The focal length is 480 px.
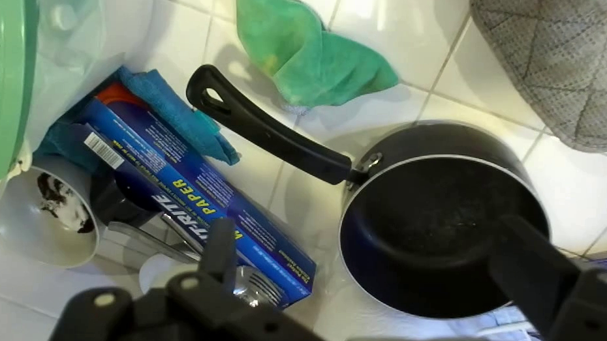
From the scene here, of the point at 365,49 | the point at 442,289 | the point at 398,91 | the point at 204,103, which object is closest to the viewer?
the point at 204,103

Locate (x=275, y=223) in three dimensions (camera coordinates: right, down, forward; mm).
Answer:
(-34, 64, 567)

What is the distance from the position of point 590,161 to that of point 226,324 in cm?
47.4

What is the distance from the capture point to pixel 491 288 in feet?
1.606

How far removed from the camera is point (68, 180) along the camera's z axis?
0.517 metres

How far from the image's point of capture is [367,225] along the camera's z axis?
53.7cm

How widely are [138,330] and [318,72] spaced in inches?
13.60

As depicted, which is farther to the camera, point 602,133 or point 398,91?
point 398,91

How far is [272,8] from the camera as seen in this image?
42.9 cm

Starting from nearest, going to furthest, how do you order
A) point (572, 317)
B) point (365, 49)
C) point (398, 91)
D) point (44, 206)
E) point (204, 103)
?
1. point (572, 317)
2. point (204, 103)
3. point (365, 49)
4. point (398, 91)
5. point (44, 206)

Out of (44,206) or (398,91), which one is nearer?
(398,91)

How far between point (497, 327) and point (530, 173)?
0.188 m

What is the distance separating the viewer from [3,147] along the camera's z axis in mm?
280

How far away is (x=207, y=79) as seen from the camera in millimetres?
369

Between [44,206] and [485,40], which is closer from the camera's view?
[485,40]

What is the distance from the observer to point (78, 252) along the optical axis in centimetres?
58.2

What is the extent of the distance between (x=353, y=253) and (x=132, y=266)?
318mm

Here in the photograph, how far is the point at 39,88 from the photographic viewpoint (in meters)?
0.273

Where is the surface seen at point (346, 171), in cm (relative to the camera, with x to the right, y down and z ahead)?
(3.6, 0.1, 40.8)

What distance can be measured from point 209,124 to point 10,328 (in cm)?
31.9

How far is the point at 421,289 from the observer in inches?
20.56

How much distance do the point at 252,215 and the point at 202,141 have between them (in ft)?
0.328

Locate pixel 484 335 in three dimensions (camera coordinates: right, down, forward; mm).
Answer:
(207, 190, 561)
